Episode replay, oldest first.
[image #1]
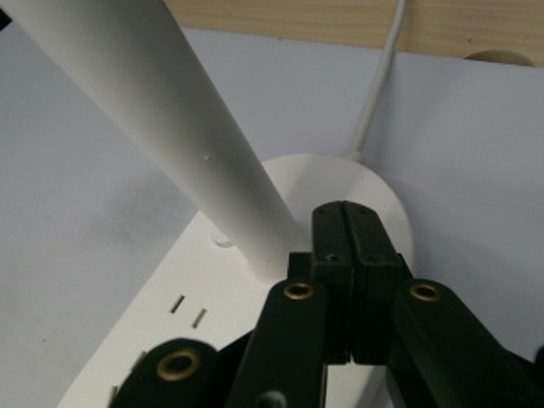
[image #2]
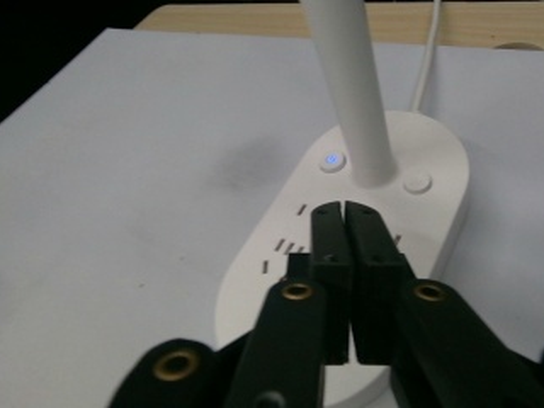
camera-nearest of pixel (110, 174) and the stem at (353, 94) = The stem at (353, 94).
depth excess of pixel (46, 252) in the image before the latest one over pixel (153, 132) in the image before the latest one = 16.0 cm.
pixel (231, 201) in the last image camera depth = 27.4 cm.
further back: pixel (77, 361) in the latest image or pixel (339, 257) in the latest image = Pixel (77, 361) in the latest image.
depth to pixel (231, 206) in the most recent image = 27.1 cm.
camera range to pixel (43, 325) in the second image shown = 27.8 cm.
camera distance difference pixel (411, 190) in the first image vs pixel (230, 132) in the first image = 8.0 cm.
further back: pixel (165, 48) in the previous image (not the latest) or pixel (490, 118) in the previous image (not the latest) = Pixel (490, 118) in the previous image (not the latest).
